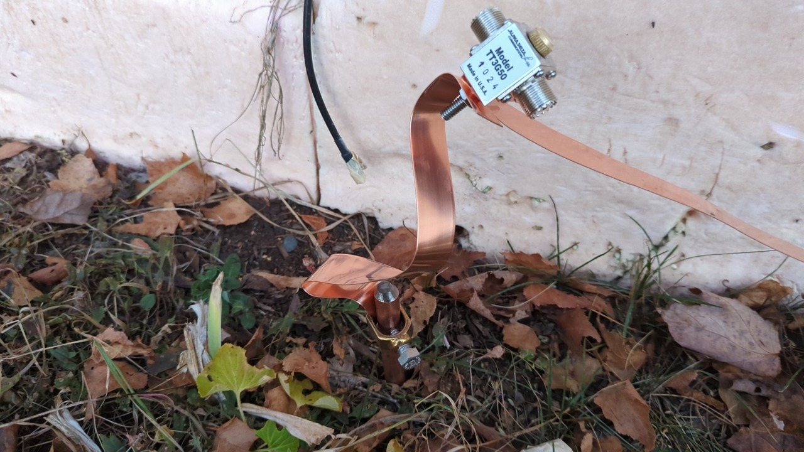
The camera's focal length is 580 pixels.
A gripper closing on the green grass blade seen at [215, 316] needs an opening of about 1.0 cm.
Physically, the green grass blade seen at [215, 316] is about 6.0 cm in length.
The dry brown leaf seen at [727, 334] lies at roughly 43.2 cm from the camera.
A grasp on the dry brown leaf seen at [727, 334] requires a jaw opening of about 4.5 cm.
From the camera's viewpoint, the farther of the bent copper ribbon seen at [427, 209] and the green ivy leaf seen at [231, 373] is the green ivy leaf.
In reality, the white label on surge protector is 3.5 cm wide.
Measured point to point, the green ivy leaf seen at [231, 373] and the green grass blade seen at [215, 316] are 4.6 cm apart.
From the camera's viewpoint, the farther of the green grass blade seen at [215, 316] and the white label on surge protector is the green grass blade.
